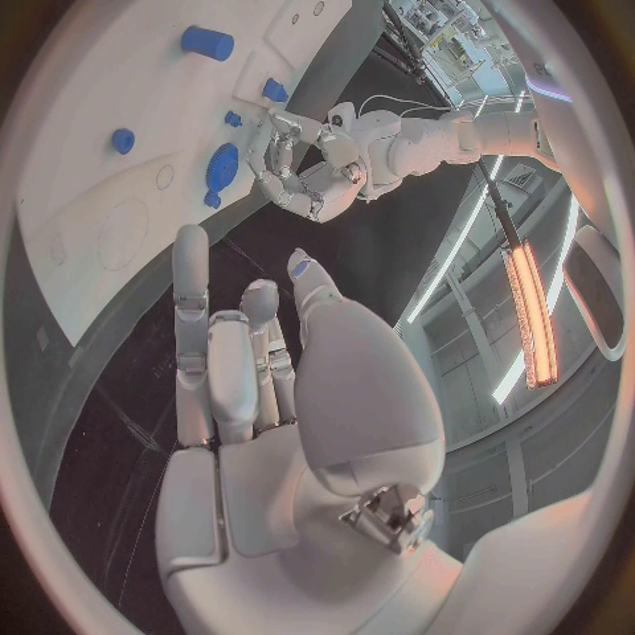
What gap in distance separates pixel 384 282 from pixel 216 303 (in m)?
1.050

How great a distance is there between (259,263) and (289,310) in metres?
0.235

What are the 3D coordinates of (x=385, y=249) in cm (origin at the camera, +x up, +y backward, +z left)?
(36.1, -109.7, -49.5)

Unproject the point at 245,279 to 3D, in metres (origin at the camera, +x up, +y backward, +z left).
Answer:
(0.137, -0.784, 0.304)

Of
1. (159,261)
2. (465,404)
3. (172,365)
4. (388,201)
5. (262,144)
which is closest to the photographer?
(159,261)

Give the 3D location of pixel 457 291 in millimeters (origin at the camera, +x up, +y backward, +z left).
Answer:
(288, -2033, -2077)

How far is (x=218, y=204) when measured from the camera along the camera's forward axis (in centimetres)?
22.8

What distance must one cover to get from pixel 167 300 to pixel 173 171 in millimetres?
672

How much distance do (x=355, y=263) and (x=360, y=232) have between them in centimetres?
16.7

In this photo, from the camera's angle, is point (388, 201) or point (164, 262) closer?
point (164, 262)

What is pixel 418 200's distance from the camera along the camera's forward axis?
0.991m

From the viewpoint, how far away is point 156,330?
0.546 metres

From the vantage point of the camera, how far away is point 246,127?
197 mm

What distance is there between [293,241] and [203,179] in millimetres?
815

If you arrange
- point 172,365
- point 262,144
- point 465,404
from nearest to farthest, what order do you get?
point 262,144, point 172,365, point 465,404

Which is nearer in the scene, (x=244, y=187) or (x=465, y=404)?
(x=244, y=187)

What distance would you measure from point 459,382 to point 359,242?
230.8 centimetres

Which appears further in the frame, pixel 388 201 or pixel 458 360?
pixel 458 360

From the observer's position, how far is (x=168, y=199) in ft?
0.477

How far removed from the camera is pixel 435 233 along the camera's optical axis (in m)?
1.090

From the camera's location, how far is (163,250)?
18.9 cm

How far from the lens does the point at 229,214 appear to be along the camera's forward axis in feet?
1.128

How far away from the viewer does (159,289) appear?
8.66 inches
